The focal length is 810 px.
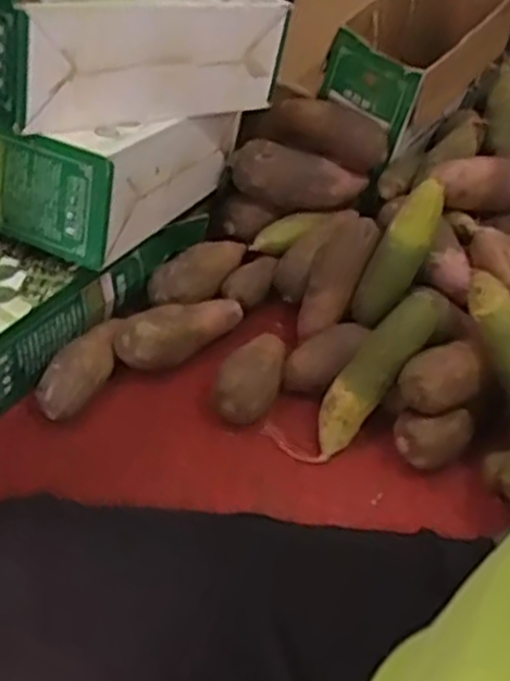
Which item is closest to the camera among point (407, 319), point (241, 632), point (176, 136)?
point (241, 632)

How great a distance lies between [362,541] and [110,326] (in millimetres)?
547

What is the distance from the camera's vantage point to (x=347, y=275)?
3.280 ft

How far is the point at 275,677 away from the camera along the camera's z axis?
1.465 feet

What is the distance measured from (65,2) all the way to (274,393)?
18.81 inches

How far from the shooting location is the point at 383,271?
0.97 meters

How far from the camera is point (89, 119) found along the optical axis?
2.876ft

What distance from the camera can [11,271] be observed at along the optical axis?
3.095 feet

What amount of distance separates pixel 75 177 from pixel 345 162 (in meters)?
0.45

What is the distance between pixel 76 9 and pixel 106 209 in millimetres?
209

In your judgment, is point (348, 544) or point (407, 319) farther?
point (407, 319)

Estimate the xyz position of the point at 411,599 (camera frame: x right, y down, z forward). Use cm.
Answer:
(9.0, 14.7, 47.5)

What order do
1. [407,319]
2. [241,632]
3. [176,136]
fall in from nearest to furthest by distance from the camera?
[241,632]
[407,319]
[176,136]

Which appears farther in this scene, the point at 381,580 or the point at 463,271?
the point at 463,271

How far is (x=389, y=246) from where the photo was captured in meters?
0.95

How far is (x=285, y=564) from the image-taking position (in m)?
0.48

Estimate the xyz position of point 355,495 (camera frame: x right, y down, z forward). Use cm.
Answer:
(11.5, 17.7, 94.7)

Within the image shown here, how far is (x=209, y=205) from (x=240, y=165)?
93mm

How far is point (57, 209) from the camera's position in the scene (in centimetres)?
87.7

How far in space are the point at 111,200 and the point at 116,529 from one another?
0.49 metres

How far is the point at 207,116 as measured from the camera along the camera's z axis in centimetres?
100.4

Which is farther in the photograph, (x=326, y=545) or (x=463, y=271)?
(x=463, y=271)

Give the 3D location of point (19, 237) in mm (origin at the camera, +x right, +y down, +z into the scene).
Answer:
(-275, -120, 942)
